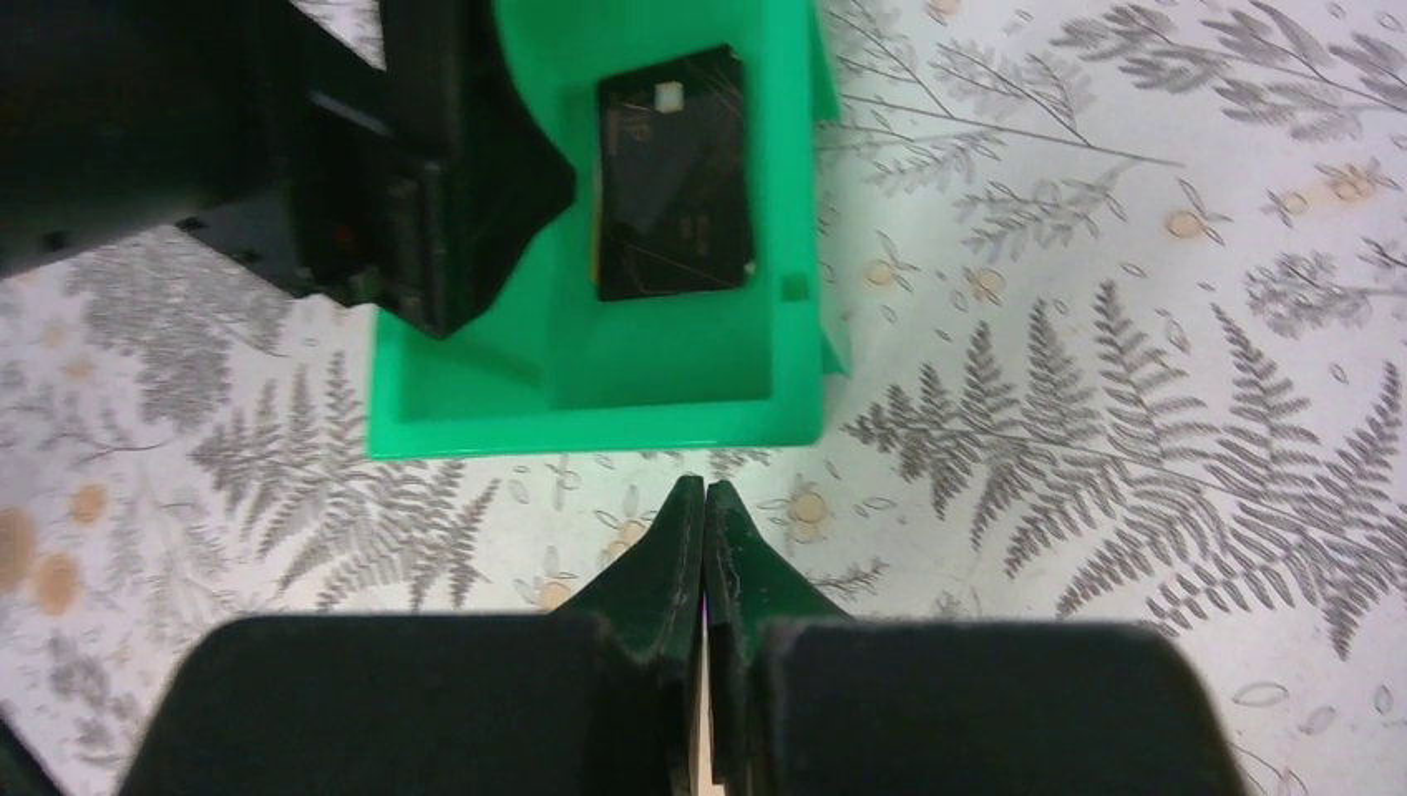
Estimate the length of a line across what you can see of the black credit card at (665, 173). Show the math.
Real size ≈ 5.4 cm
Opposite edges: (598, 178), (744, 169)
Apparent size = sqrt((744 - 598)^2 + (178 - 169)^2) = 146 px
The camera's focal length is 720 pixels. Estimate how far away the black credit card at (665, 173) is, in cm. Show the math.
Distance = focal length * real size / apparent size = 720 * 5.4 / 146 = 26.6 cm
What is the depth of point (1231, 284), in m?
0.204
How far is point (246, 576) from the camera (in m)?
0.295
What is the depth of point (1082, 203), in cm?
21.9
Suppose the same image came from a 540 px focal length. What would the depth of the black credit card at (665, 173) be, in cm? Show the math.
Distance = focal length * real size / apparent size = 540 * 5.4 / 146 = 20.0 cm
